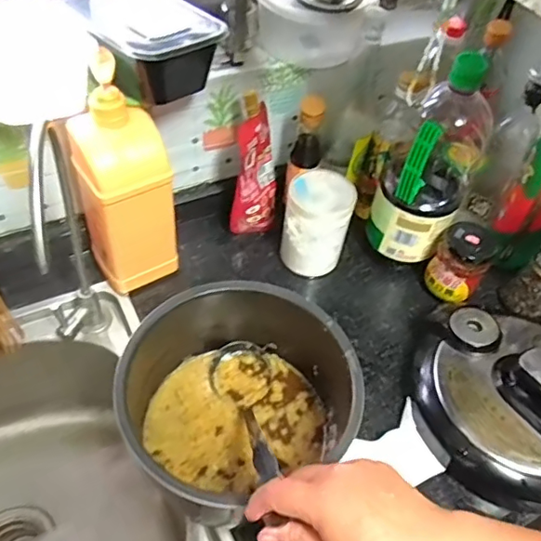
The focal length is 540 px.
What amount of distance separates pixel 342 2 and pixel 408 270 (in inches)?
13.95

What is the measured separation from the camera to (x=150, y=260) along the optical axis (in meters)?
0.673

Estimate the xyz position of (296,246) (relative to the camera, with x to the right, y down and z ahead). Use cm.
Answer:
(3.4, -3.1, 69.7)

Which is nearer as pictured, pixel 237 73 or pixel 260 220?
pixel 237 73

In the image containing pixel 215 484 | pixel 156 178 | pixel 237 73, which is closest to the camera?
pixel 215 484

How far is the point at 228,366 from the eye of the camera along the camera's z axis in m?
0.614

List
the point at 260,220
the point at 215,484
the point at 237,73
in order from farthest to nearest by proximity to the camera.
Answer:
the point at 260,220
the point at 237,73
the point at 215,484

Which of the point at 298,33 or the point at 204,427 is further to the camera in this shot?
the point at 298,33

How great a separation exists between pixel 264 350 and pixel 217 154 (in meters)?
0.286

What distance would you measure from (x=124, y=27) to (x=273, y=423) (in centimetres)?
45.1

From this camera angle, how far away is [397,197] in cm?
67.4

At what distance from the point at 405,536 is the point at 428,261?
1.518 feet

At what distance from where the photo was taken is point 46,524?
2.305 ft

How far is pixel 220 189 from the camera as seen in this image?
76.8 centimetres

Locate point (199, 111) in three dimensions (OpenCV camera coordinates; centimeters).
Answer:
(-8.9, -19.9, 67.7)

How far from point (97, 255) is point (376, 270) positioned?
1.233ft

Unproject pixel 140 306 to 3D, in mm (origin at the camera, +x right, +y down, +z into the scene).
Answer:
(-166, 46, 693)

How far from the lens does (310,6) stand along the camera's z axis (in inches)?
24.89

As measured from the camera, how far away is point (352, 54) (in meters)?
0.665

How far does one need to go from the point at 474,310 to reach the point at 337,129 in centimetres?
30.8

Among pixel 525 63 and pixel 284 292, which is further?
pixel 525 63

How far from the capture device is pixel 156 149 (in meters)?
0.581

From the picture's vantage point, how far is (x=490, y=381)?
59.9 centimetres
